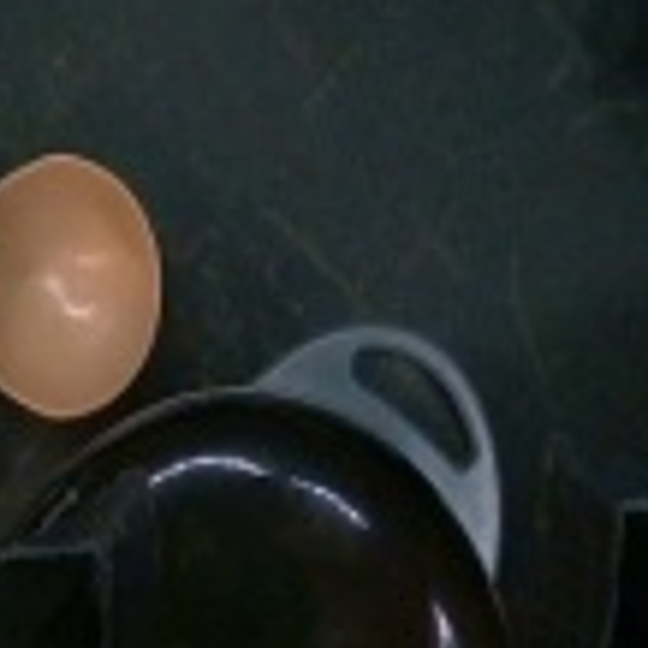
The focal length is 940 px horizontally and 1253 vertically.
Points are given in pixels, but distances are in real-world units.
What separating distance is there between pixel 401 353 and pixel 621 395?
7.9cm

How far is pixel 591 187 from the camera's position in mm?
245

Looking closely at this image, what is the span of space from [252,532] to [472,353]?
3.49 inches

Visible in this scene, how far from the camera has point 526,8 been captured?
244 mm

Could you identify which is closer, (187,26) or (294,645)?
(294,645)

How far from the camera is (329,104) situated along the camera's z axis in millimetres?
238

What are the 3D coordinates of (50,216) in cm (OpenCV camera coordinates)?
(-6.3, -1.8, 21.5)

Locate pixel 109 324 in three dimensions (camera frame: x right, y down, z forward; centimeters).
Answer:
(-5.1, 0.0, 22.3)

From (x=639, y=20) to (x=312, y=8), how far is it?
85mm

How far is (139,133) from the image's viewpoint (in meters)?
0.23

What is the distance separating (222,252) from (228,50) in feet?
0.12

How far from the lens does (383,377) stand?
0.20 metres

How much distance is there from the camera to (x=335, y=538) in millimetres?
173

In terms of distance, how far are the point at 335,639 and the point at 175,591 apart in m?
0.03

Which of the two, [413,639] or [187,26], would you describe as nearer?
[413,639]

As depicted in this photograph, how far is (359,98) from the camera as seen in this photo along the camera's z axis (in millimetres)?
239

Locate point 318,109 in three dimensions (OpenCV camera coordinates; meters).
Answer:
(-0.002, -0.040, 0.238)

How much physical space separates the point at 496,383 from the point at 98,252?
0.10 m

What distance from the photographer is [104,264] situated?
223 mm

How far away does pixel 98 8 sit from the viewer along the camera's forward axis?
0.764 ft
